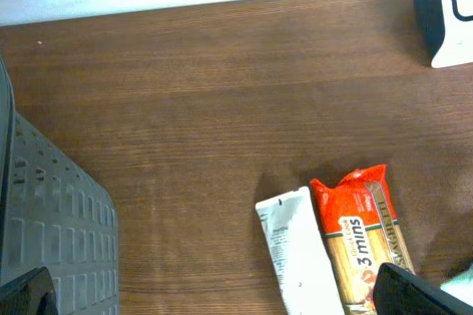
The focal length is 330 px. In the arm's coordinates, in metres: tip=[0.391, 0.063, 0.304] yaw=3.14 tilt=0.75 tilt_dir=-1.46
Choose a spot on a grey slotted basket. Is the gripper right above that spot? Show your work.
Grey slotted basket: at (5, 212)
Going straight down, the gripper lands at: (242, 269)
Gap right in the picture ≈ -0.100 m
Gap up in the picture ≈ 0.028 m
Picture right, in the arm's axes = (cos(yaw), sin(yaw)) = (cos(3.14), sin(3.14)) = (-1.000, 0.002)
Picture up, in the arm's axes = (-sin(yaw), cos(yaw)) = (-0.002, -1.000)
Move = gap right × picture right + gap up × picture up = -0.100 × (-1.000, 0.002) + 0.028 × (-0.002, -1.000) = (0.100, -0.028) m
Target = tip + move = (0.391, 0.063) + (0.100, -0.028) = (0.491, 0.035) m
Distance to move = √(0.100² + (-0.028)²) = 0.104 m
Lined up (within 0.02 m)? 0.104 ≥ 0.02, so no
